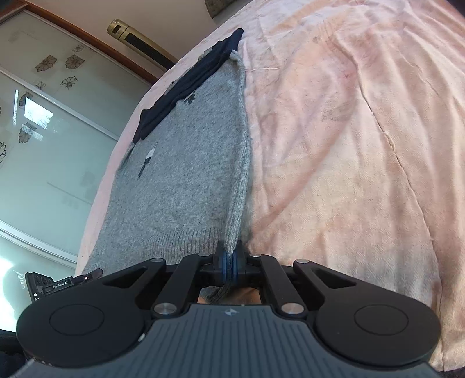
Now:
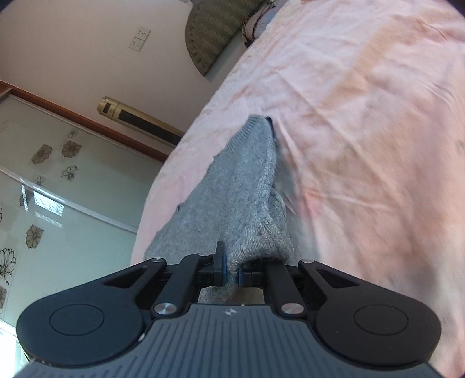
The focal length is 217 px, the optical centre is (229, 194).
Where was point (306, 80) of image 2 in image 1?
[269, 23]
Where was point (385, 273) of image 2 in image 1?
[264, 90]
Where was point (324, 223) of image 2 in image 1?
[246, 80]
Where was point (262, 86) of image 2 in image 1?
[246, 26]
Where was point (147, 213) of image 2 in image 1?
[134, 117]
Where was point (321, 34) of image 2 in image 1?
out of view
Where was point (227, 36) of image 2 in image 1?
out of view
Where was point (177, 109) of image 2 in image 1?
[179, 41]
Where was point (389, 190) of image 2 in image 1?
[278, 62]
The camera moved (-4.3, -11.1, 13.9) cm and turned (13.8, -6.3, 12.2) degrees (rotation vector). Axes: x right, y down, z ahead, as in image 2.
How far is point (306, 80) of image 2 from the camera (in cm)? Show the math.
Same point in image 1: (269, 23)
Lens distortion: too large to triangulate
Estimated depth ≈ 22.5 cm
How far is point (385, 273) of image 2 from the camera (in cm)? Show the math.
Same point in image 1: (264, 90)
Lens distortion: too large to triangulate
Estimated depth ≈ 9.1 cm
